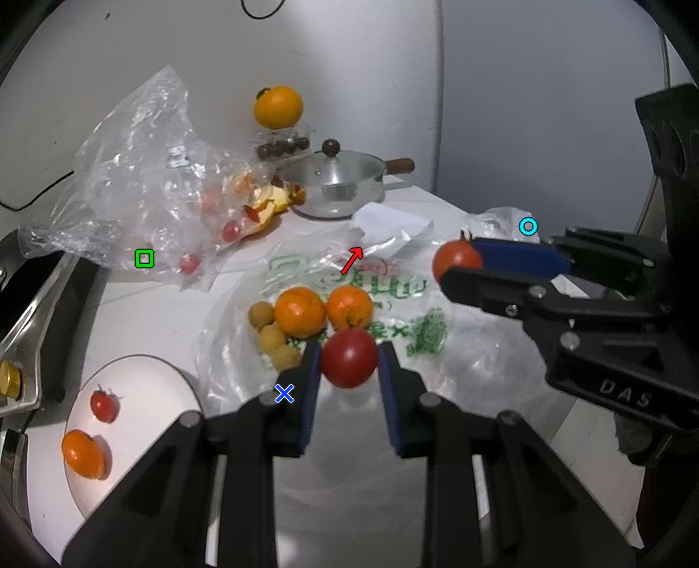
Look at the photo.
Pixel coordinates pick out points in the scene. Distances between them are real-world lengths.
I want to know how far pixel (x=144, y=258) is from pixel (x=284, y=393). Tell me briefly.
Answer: I'd say 330 mm.
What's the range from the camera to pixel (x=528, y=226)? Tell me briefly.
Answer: Its depth is about 231 mm.
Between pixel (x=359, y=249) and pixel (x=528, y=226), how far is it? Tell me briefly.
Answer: I get 182 mm.
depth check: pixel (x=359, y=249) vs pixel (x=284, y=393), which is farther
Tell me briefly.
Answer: Pixel (x=359, y=249), I'd say.
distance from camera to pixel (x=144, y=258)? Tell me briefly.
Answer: Depth: 285 mm.
